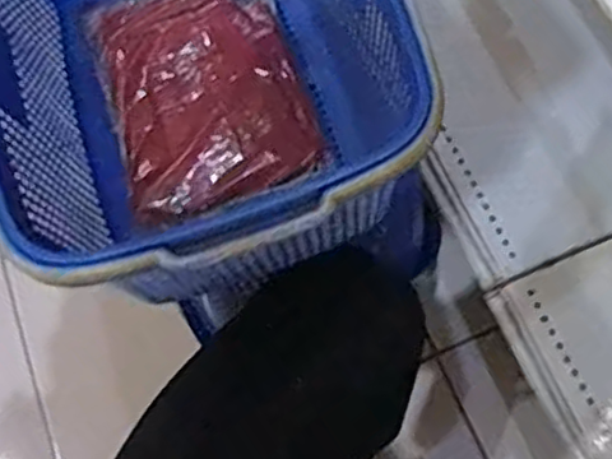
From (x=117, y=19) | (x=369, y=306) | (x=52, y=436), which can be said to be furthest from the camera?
(x=52, y=436)

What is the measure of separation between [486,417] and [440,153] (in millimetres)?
275

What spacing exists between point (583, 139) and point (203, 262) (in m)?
0.449

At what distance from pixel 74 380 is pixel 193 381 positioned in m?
0.312

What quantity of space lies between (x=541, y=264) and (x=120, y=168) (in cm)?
38.0

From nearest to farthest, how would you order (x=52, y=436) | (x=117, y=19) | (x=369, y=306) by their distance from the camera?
(x=369, y=306), (x=117, y=19), (x=52, y=436)

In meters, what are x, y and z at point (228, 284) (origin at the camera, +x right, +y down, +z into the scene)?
(-0.061, 0.043, 0.674)

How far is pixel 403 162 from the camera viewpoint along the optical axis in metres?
0.492

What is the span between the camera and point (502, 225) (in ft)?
2.463

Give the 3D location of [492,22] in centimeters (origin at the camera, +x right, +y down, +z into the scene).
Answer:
(19.4, -21.5, 83.1)

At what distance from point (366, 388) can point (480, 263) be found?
0.161 metres

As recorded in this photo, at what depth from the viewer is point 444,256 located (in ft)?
3.029

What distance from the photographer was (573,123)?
784 mm

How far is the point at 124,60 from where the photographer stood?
745mm

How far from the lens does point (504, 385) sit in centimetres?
85.3

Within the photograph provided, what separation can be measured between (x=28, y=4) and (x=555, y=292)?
521 mm

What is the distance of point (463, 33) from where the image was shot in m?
0.830

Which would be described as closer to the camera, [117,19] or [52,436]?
[117,19]

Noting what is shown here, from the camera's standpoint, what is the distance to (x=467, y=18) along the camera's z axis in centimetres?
83.9

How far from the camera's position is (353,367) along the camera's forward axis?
0.675 m

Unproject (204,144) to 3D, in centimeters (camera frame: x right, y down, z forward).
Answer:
(-8.8, -7.5, 71.8)
